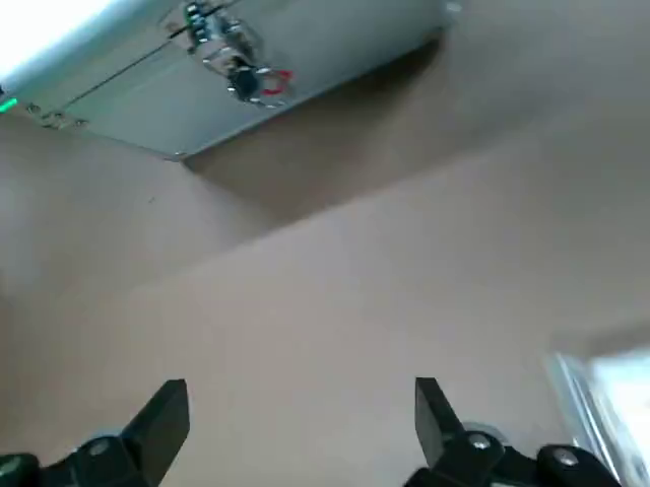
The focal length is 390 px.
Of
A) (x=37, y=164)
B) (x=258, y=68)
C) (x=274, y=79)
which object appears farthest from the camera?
(x=37, y=164)

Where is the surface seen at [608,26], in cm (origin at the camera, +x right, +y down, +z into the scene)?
(17.4, -13.5, 24.2)

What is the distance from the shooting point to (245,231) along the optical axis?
0.324m

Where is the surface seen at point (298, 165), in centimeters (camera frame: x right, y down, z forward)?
(-2.2, -6.2, 30.8)

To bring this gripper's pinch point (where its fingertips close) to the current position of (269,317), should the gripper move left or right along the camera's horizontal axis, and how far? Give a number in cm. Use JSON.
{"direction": "left", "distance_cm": 3.7}

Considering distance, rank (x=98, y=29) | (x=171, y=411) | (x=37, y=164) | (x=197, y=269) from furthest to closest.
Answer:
(x=37, y=164)
(x=197, y=269)
(x=98, y=29)
(x=171, y=411)

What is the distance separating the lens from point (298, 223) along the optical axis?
30.9cm

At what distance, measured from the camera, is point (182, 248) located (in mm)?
344

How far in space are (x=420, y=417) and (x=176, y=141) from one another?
25.8cm

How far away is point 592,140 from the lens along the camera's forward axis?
0.245 m

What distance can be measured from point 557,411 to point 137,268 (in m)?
0.350

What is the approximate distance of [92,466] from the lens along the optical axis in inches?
3.54

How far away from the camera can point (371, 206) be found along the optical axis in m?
0.290

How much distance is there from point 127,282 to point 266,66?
0.248 metres

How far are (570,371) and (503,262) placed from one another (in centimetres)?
8.0

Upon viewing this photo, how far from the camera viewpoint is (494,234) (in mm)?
263

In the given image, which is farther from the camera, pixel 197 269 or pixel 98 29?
pixel 197 269

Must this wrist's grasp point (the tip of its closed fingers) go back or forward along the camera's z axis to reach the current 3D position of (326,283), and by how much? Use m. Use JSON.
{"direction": "forward", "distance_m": 0.145}

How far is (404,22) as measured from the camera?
22.9 centimetres

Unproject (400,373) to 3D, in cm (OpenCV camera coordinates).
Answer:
(5.4, 9.3, 28.3)

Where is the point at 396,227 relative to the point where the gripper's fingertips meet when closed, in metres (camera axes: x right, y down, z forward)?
(0.059, -0.067, 0.128)

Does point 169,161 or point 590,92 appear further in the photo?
point 169,161

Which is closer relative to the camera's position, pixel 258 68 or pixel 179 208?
pixel 258 68

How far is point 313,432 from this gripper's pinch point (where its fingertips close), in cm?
17.5

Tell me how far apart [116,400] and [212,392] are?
4.28 inches

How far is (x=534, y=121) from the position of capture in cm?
25.5

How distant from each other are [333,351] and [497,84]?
221mm
